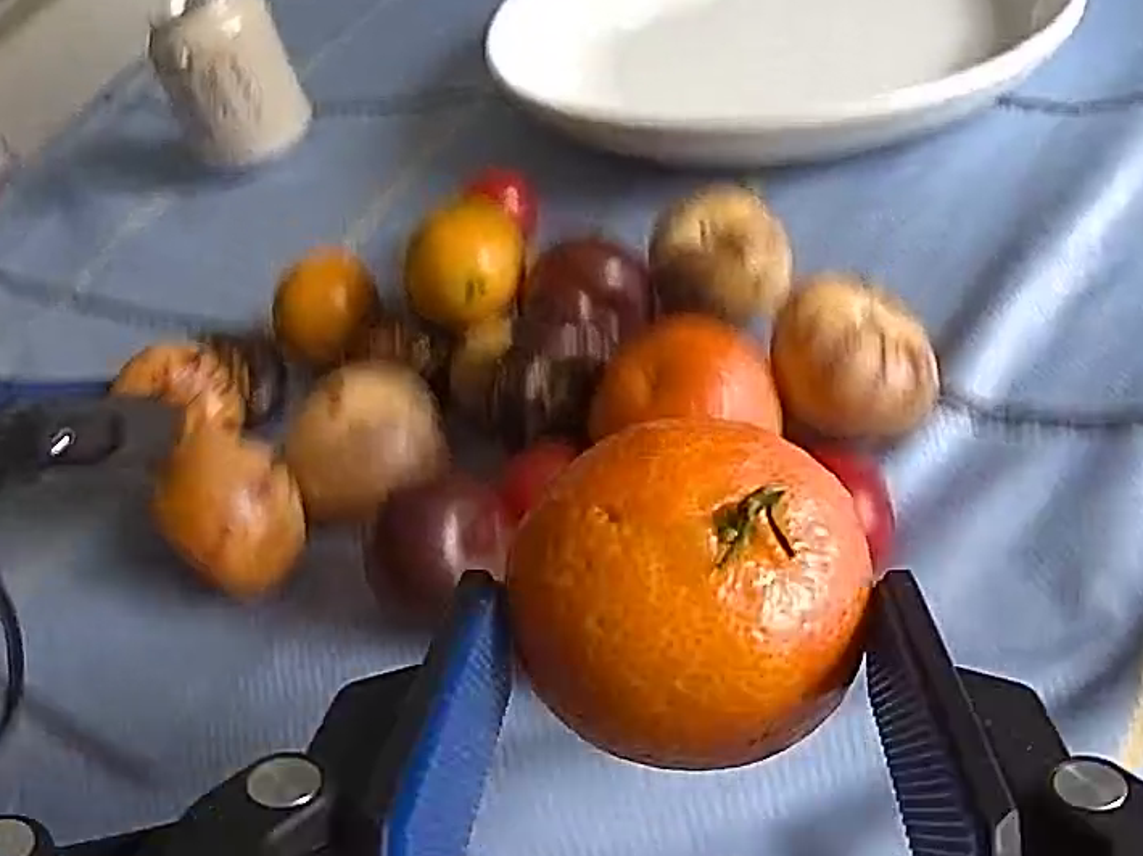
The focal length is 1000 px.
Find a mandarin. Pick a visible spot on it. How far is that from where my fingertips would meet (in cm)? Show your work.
Where the fingertips would meet: at (700, 619), depth ≈ 12.9 cm
Mandarin: at (689, 573), depth ≈ 10.4 cm
Forward = object depth - fingertip depth = 10.4 - 12.9 = -2.5 cm
Right of the fingertips ≈ -0.1 cm
Down from the fingertips ≈ -1.2 cm
Straight-line distance = sqrt(forward^2 + right^2 + down^2) = sqrt((-2.5)^2 + (-0.1)^2 + (-1.2)^2) = 2.8 cm
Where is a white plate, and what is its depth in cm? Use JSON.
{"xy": [779, 21], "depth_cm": 43.7}
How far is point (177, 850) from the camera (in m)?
0.064
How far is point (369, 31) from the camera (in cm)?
56.2
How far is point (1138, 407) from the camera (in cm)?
24.3
